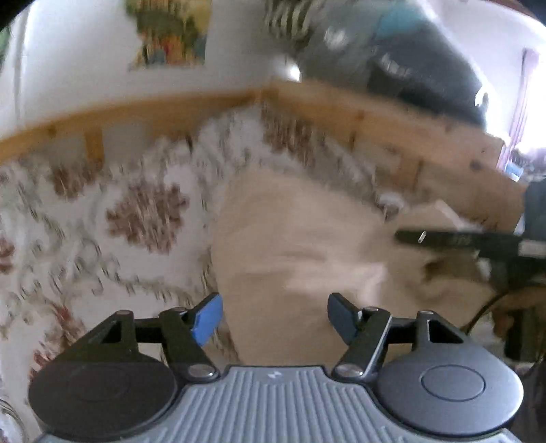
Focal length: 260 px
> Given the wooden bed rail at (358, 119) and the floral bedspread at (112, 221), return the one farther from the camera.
the wooden bed rail
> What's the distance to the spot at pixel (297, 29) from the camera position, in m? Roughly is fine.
approx. 0.46 m
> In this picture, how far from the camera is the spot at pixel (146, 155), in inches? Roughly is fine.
approx. 21 in
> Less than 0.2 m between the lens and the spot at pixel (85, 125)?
nope
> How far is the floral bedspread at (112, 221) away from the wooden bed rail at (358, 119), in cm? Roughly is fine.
approx. 57 cm
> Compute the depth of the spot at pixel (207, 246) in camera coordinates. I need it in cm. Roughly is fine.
approx. 38 cm
